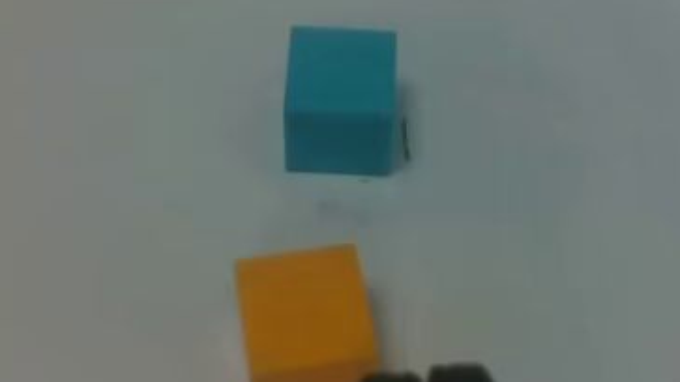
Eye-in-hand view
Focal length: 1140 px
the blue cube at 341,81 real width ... 4.0 centimetres.
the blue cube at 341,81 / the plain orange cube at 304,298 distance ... 8.9 centimetres.
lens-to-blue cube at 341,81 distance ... 41.8 centimetres.
